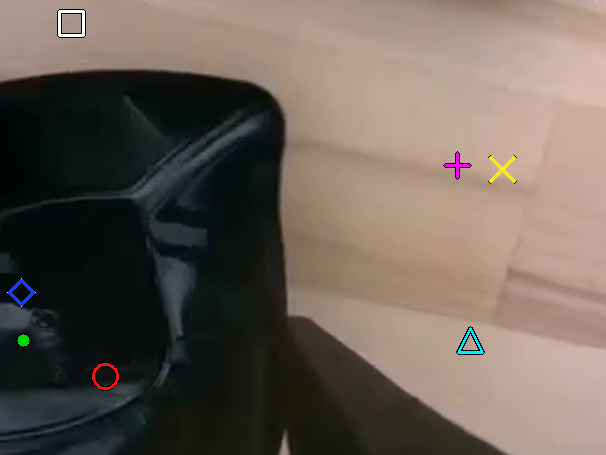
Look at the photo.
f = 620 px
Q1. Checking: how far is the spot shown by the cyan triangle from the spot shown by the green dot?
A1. About 9.1 cm apart.

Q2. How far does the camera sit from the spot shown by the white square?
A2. I'd estimate 11.3 cm.

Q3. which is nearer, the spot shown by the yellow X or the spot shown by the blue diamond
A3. The spot shown by the blue diamond is closest.

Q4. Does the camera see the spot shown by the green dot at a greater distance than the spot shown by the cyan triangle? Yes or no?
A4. No.

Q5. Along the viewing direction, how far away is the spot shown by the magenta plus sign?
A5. Its depth is about 12.8 cm.

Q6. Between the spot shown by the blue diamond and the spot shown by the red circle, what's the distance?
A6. Straight line: 2.2 cm.

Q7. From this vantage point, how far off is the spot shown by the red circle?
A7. Roughly 10.9 cm.

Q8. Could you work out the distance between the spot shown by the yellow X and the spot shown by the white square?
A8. My estimate is 9.0 cm.

